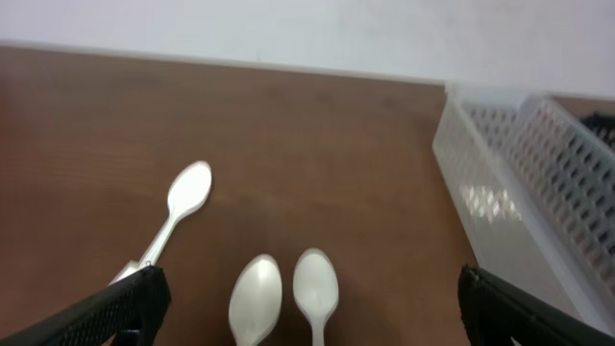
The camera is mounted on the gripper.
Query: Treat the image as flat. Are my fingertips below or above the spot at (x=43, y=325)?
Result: Above
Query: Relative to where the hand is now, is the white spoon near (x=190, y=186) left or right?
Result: Left
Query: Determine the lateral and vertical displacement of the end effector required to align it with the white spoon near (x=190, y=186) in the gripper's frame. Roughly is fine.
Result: Left: 0.12 metres / down: 0.08 metres
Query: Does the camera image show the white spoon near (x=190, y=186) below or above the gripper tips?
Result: Above
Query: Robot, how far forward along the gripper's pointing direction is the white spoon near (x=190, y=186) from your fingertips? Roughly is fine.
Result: 0.21 metres
